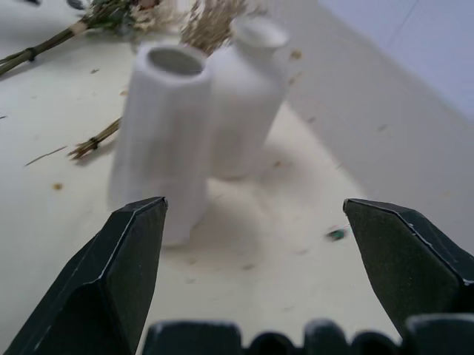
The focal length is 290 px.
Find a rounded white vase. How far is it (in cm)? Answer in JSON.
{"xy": [249, 81], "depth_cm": 22.9}
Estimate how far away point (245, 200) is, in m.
0.289
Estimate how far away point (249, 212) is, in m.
0.281
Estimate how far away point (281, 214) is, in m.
0.291
